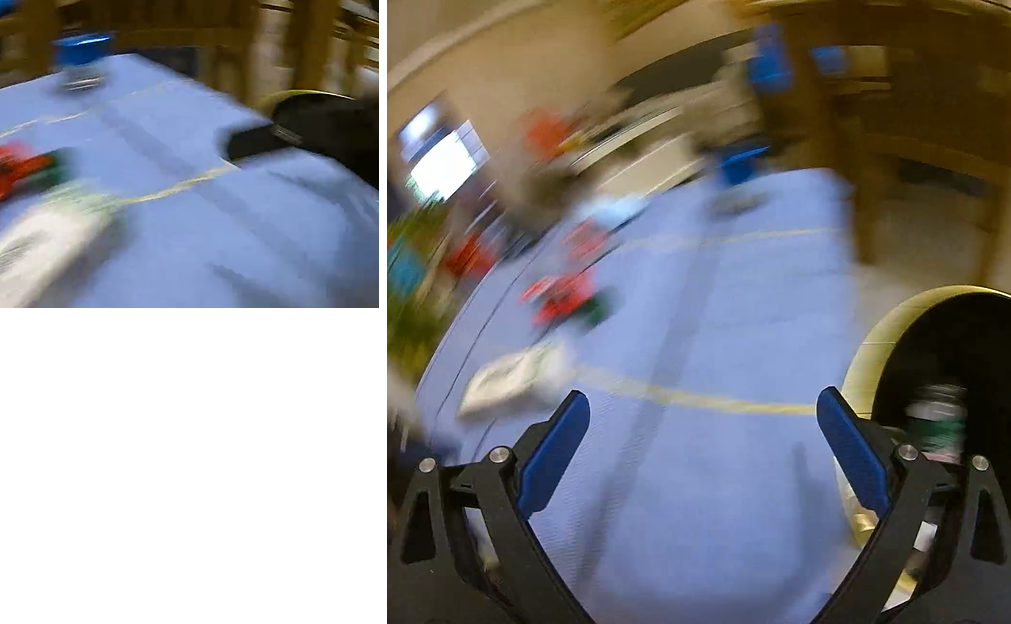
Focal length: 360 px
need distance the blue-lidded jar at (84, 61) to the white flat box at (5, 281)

29.1 cm

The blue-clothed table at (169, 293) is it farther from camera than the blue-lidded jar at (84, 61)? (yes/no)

no

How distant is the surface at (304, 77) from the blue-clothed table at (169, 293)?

92.7 cm

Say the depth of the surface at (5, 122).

33.7 cm

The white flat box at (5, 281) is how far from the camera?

14.9 cm

